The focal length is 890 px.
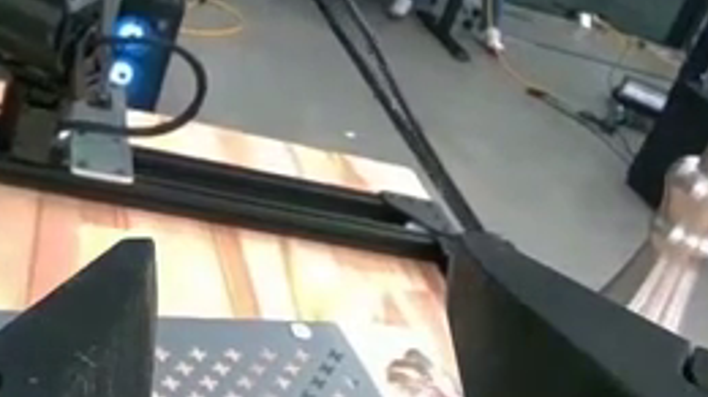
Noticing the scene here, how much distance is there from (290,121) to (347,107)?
0.399 meters

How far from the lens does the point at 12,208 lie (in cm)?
63.3

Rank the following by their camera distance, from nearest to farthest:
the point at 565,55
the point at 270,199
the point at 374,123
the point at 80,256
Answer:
1. the point at 80,256
2. the point at 270,199
3. the point at 374,123
4. the point at 565,55

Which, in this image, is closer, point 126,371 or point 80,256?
point 126,371

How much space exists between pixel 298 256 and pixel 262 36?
128.53 inches

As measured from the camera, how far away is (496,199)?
3.175 meters

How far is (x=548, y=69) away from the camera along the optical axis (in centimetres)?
500.3

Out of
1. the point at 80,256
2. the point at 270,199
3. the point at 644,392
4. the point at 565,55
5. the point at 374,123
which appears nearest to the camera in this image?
the point at 644,392

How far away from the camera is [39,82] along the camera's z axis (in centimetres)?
63.1

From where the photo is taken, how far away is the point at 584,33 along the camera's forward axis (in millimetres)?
5478

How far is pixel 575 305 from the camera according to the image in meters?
0.091

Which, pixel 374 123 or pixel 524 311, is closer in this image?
pixel 524 311

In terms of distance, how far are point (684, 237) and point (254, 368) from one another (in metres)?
0.211

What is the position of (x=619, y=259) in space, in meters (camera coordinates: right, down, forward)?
(0.861, 0.195, 3.091)

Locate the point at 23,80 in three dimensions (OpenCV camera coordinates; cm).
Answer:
(-24.5, -8.7, 63.0)

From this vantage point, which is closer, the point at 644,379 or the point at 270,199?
the point at 644,379

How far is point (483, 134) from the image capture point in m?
3.739

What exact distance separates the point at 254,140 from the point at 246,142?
0.62 inches

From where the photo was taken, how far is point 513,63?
483.1 cm

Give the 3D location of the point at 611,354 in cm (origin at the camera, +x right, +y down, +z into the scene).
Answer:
(2.1, 1.3, 8.0)

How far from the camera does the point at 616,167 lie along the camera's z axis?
3.959 meters

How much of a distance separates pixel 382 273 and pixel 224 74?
8.795 ft

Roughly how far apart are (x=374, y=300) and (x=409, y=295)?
3.9 cm
